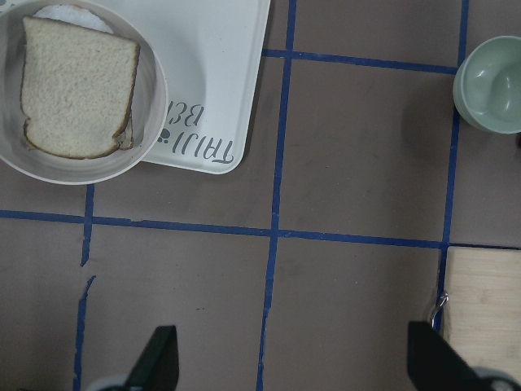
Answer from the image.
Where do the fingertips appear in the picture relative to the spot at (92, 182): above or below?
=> below
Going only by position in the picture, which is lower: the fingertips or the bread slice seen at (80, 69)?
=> the fingertips
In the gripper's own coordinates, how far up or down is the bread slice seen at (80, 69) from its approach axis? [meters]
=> 0.168 up
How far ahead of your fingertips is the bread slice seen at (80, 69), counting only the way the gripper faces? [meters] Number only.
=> 0.278
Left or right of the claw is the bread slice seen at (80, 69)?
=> left
